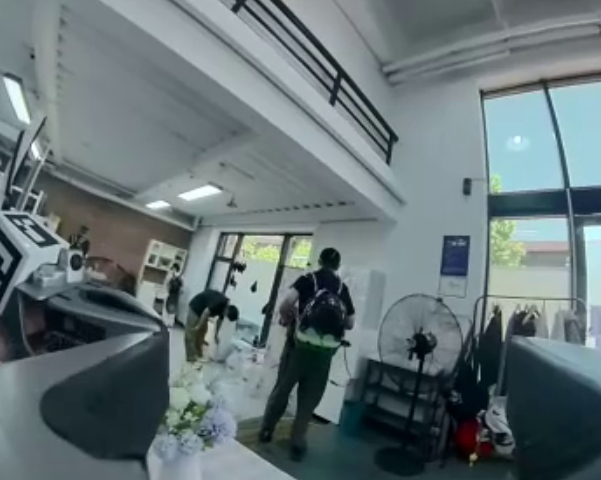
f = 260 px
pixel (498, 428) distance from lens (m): 1.7
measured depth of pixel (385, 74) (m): 3.7
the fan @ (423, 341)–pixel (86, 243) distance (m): 7.1
